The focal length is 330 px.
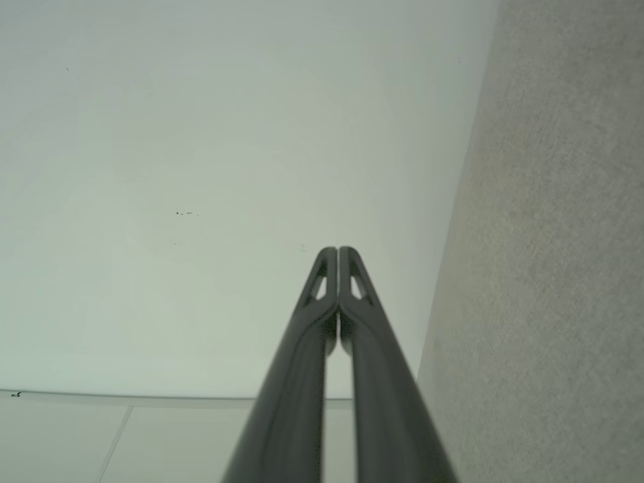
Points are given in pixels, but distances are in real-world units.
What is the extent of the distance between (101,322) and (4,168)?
42.4 cm

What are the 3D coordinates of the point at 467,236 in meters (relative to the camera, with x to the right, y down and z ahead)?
(0.153, -0.005, 0.336)

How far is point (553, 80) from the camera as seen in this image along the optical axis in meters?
0.195

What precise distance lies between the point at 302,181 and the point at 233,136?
5.87 inches

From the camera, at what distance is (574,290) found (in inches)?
7.05

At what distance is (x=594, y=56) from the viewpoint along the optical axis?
0.163 m

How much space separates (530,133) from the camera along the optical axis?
21.9cm

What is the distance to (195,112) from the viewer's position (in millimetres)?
582

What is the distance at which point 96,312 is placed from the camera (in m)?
0.853

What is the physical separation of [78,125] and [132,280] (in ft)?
1.175

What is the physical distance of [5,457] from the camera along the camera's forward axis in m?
0.776

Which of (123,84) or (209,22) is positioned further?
(123,84)

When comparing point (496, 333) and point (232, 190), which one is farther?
point (232, 190)

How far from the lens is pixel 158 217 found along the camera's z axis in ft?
2.304

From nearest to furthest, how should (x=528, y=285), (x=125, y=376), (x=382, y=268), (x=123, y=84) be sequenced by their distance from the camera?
1. (x=528, y=285)
2. (x=123, y=84)
3. (x=382, y=268)
4. (x=125, y=376)

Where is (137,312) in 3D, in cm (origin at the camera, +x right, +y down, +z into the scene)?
(-46.6, 18.1, 83.7)

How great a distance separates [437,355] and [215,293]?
548 mm

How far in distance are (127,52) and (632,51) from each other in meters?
0.653

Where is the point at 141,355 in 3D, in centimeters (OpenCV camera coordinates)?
(-48.9, 31.0, 89.5)

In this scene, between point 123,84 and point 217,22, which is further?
point 123,84

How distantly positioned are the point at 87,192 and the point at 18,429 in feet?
2.232

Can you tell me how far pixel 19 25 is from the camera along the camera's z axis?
20.43 inches

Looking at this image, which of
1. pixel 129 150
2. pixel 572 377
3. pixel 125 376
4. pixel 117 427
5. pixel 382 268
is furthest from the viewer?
pixel 125 376
